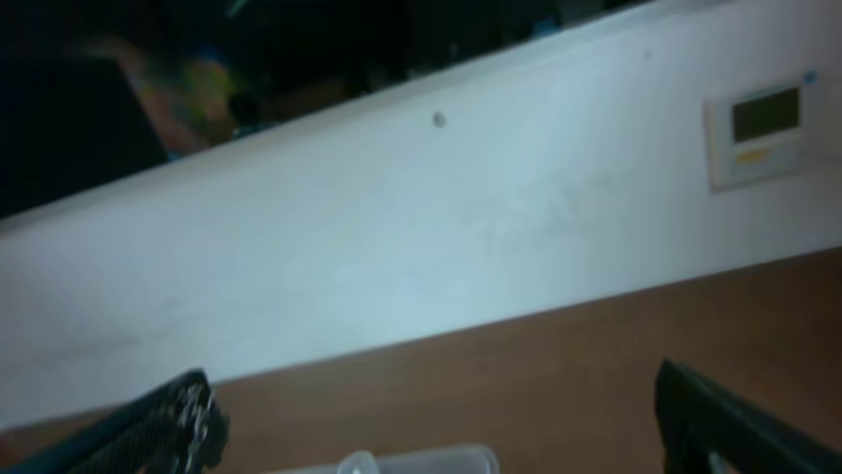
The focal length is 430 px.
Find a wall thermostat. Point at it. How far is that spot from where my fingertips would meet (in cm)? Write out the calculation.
Where the fingertips would meet: pixel (416, 392), depth ≈ 9.5 cm
Wall thermostat: pixel (765, 120), depth ≈ 55.2 cm
Forward = object depth - fingertip depth = 55.2 - 9.5 = 45.7 cm
Right of the fingertips ≈ 45.4 cm
Down from the fingertips ≈ -18.5 cm
Total distance = √(forward² + right² + down²) = √(45.7² + 45.4² + (-18.5)²) = 67.0 cm
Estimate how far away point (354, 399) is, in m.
0.620
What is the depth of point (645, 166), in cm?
59.1
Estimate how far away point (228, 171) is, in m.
0.645
